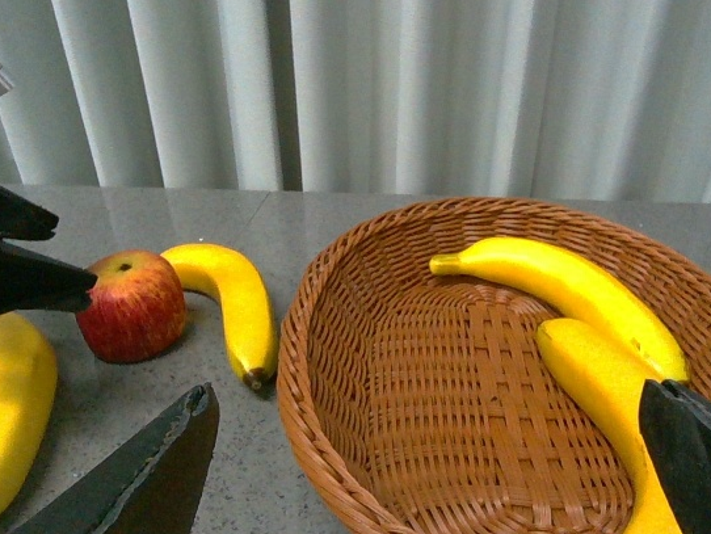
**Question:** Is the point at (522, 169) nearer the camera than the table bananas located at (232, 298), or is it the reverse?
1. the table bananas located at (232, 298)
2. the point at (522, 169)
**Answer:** 1. the table bananas located at (232, 298)

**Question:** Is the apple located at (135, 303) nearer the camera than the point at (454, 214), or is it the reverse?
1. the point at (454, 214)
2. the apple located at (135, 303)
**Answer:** 2. the apple located at (135, 303)

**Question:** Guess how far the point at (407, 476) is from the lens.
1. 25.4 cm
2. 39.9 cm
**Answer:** 1. 25.4 cm

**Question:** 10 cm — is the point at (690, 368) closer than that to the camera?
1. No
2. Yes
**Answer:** 1. No

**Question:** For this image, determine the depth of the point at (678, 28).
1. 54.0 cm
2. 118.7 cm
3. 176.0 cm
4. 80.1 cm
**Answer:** 1. 54.0 cm

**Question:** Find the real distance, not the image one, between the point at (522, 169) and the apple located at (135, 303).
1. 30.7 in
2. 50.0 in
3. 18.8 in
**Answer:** 3. 18.8 in

